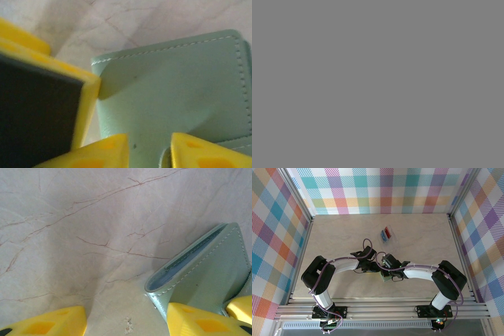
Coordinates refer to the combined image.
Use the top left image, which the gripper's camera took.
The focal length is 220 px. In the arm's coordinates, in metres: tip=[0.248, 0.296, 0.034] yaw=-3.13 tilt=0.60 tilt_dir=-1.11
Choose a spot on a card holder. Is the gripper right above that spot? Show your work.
Card holder: at (183, 83)
Going straight down, the gripper lands at: (152, 142)
Error right in the image ≈ 0.013 m
Error up in the image ≈ 0.025 m
Image right, in the arm's axes = (cos(yaw), sin(yaw)) = (cos(-3.13), sin(-3.13)) = (-1.000, -0.012)
Image up, in the arm's axes = (-sin(yaw), cos(yaw)) = (0.012, -1.000)
Move = error right * image right + error up * image up = 0.013 * (-1.000, -0.012) + 0.025 * (0.012, -1.000) = (-0.013, -0.025) m
New position = tip + move = (0.248, 0.296) + (-0.013, -0.025) = (0.235, 0.271) m
Distance to move = sqrt((-0.013)^2 + (-0.025)^2) = 0.028 m
Lined up (within 0.02 m)? 0.028 >= 0.02, so no
